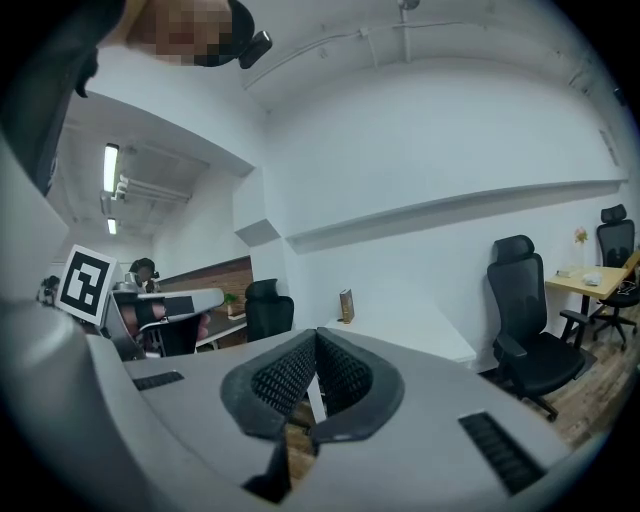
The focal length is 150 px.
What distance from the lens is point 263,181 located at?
3.698 feet

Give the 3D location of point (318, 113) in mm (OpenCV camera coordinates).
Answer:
(-11, -1338, 1149)

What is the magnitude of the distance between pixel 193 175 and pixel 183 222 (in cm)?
88.6

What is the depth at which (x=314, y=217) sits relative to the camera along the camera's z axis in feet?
3.674

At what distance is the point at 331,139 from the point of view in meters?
1.089

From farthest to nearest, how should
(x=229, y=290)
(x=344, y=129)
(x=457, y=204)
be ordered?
(x=229, y=290) > (x=344, y=129) > (x=457, y=204)

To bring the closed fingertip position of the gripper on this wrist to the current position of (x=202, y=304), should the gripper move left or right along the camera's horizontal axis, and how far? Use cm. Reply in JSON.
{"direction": "left", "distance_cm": 16.2}

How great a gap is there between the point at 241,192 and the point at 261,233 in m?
0.438

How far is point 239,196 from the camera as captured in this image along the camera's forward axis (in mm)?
1227

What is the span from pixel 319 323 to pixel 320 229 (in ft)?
2.661

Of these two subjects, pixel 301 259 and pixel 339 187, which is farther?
pixel 301 259

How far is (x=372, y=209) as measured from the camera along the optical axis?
95.9cm

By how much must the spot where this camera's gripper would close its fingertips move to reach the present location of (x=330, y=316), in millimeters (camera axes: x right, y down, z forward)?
(99, 489, 1115)

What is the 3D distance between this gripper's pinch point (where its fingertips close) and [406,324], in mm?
986

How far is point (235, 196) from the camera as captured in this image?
1251 millimetres

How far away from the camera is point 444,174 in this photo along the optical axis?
0.773 m

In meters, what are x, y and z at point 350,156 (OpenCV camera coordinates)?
(0.234, -0.732, 1.026)

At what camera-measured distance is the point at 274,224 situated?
3.799ft

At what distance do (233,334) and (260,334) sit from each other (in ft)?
3.701

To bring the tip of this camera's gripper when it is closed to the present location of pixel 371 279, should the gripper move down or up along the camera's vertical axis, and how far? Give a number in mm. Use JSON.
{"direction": "down", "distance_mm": 150}

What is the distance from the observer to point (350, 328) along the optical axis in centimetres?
92.1

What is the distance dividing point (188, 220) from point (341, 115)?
2795mm

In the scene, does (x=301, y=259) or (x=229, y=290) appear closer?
(x=301, y=259)

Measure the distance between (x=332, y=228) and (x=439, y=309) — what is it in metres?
1.014

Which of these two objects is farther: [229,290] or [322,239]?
[229,290]

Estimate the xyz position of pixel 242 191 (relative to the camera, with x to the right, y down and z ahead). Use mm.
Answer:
(-690, -548, 1215)

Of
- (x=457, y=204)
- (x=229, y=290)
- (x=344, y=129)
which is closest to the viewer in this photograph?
(x=457, y=204)
